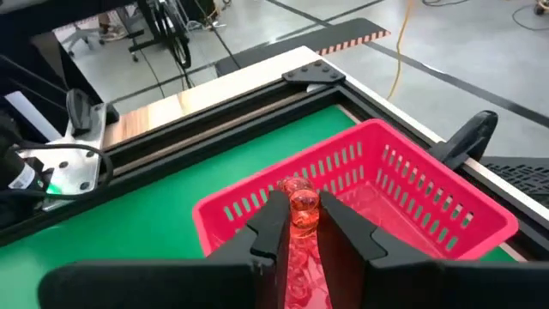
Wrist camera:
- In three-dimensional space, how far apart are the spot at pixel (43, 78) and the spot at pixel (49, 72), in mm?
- about 26 mm
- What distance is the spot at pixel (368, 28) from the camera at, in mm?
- about 2325 mm
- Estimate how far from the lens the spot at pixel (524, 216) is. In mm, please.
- about 183 mm
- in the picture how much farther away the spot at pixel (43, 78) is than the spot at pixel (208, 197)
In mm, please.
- about 383 mm
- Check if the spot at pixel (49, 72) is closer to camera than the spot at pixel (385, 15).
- yes
